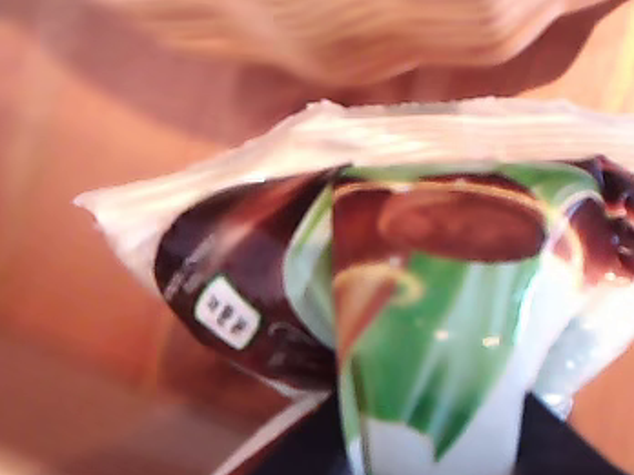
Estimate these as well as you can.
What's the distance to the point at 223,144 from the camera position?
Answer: Approx. 25 centimetres
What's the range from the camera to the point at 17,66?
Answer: Approx. 26 centimetres
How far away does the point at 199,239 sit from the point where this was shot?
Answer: Approx. 12 centimetres
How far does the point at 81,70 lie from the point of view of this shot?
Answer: Approx. 26 centimetres
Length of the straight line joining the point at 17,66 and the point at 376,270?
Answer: Approx. 20 centimetres
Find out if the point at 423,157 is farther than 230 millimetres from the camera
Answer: No
